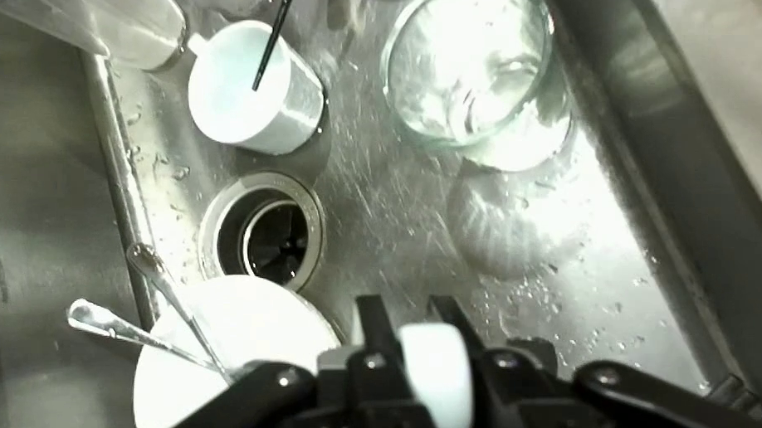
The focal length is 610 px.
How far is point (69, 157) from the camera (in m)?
0.527
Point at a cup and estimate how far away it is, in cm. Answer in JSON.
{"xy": [265, 119], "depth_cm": 42.2}
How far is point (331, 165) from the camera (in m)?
0.469
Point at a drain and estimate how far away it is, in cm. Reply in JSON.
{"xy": [261, 231], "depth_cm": 49.1}
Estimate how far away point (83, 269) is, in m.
0.492
